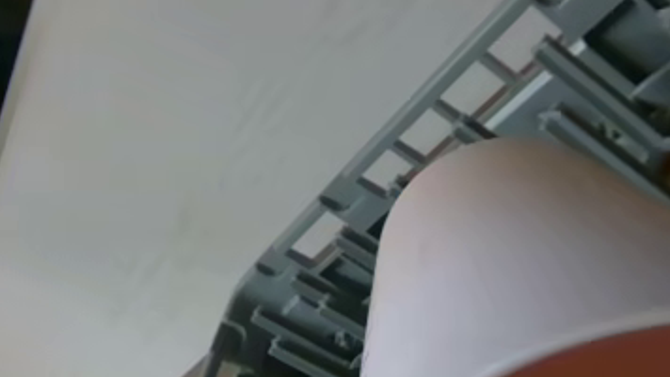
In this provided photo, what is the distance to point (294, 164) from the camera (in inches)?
24.44

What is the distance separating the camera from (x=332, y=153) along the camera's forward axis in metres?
0.60

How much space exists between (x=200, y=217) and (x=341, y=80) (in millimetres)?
259

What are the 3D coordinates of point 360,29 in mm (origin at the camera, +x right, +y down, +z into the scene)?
(21, -130, 510)

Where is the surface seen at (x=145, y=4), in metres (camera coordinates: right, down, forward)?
(-0.162, -0.157, 0.537)

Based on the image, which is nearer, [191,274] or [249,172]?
[249,172]

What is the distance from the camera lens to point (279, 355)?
1.548ft

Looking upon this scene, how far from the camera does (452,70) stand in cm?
34.1

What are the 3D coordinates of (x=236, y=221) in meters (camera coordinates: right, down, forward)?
(-0.112, 0.038, 0.695)

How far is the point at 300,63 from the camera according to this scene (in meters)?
0.54

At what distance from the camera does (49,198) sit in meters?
0.73

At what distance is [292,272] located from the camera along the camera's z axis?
477mm

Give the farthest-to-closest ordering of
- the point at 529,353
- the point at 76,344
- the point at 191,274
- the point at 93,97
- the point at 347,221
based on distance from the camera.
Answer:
the point at 76,344 → the point at 191,274 → the point at 93,97 → the point at 347,221 → the point at 529,353

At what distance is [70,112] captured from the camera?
63.8cm

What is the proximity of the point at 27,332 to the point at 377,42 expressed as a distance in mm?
785

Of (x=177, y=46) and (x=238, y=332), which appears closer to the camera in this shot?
(x=238, y=332)

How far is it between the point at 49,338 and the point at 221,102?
0.60 m

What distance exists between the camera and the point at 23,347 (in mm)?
1011

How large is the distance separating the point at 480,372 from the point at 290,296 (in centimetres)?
43.4

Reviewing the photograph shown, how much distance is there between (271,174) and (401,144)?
0.28 metres

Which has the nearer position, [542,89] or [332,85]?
[542,89]

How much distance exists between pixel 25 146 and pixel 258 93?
29.8cm

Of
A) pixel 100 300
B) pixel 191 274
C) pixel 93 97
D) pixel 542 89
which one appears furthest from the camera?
pixel 100 300
